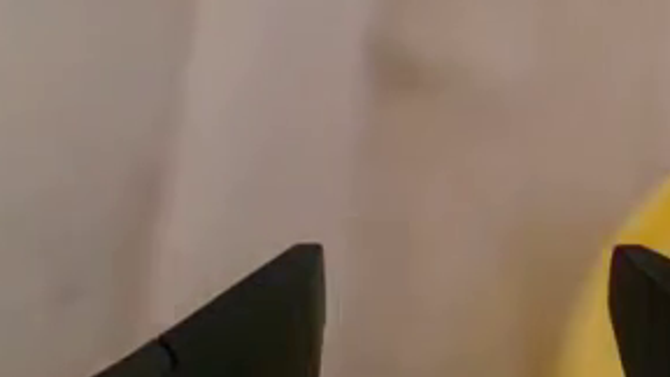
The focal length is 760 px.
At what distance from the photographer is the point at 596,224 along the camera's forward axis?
0.689 feet

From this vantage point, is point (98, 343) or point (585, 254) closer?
point (98, 343)

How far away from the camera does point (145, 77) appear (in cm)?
19.5

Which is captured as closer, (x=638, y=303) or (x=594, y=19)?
(x=638, y=303)

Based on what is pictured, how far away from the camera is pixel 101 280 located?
0.18m

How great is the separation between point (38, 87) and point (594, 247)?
153mm

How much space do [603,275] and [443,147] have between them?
0.06 meters

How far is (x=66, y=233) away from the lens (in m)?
0.18

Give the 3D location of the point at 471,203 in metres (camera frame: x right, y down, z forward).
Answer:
(0.038, 0.004, 0.204)

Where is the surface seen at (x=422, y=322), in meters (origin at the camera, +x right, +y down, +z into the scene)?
(0.023, 0.035, 0.196)

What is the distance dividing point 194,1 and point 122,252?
6.8 cm

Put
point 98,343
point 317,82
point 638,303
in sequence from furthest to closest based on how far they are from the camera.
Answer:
point 317,82 → point 98,343 → point 638,303

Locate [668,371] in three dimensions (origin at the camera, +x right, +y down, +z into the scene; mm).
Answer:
(39, 21, 85)

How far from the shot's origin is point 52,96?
19.0cm

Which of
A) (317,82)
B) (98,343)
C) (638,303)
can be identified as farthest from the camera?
(317,82)

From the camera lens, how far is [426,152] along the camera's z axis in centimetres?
20.5

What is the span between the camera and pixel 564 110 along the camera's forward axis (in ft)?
0.70

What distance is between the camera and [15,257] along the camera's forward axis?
18.2 cm

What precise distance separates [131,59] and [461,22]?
0.09m

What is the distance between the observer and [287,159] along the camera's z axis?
0.648 feet

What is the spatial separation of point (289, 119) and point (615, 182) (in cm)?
9.6

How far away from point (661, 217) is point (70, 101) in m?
0.14
